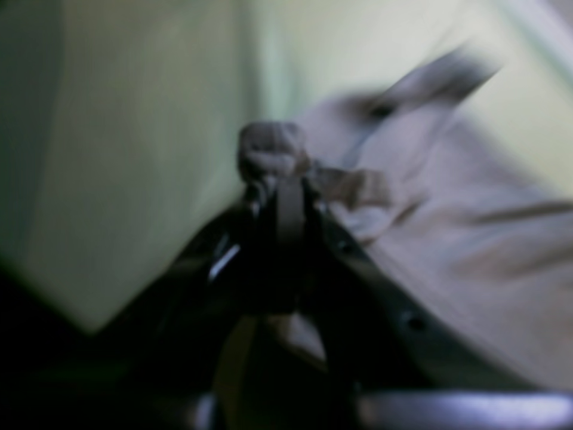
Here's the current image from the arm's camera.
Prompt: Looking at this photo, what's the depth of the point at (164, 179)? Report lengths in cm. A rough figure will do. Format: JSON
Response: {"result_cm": 26}

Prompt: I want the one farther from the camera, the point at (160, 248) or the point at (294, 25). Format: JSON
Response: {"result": "point at (294, 25)"}

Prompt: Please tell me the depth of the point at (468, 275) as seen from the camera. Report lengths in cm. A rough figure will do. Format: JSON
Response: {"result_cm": 32}

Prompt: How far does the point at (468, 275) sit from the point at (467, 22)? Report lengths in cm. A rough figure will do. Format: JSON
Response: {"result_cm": 36}

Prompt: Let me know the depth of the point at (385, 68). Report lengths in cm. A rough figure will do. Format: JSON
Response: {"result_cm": 38}

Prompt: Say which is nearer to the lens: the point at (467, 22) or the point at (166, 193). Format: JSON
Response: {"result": "point at (166, 193)"}

